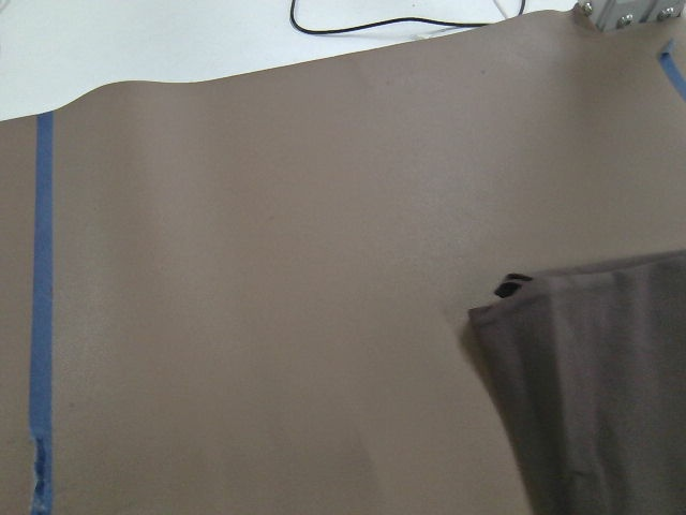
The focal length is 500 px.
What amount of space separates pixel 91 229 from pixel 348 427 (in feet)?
0.574

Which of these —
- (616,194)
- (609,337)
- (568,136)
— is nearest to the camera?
(609,337)

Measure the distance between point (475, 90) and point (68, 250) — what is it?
0.858 ft

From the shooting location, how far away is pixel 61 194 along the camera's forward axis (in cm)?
28.4

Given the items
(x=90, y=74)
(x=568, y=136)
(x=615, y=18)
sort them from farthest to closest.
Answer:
(x=90, y=74) → (x=615, y=18) → (x=568, y=136)

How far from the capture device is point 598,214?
0.907 ft

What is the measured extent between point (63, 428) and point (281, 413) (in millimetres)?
97

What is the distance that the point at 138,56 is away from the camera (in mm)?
496

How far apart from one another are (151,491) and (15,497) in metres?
0.058

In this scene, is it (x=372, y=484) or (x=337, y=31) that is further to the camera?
(x=337, y=31)

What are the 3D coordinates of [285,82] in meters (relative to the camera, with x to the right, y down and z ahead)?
(-0.038, -0.117, 0.327)

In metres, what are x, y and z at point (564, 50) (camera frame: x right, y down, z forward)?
(0.151, -0.143, 0.341)

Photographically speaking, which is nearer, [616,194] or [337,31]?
[616,194]

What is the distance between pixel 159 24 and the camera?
0.519 metres

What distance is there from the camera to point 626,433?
22.0 cm

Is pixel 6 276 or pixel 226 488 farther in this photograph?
pixel 6 276

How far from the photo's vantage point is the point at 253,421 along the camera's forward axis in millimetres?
225

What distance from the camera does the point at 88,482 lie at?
0.212 metres

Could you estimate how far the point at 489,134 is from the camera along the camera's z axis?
1.003 ft

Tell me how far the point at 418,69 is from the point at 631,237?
169 mm

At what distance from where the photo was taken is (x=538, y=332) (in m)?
0.244

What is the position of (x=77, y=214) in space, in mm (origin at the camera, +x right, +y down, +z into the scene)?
(-148, -26, 278)

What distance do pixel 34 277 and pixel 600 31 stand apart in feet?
1.283
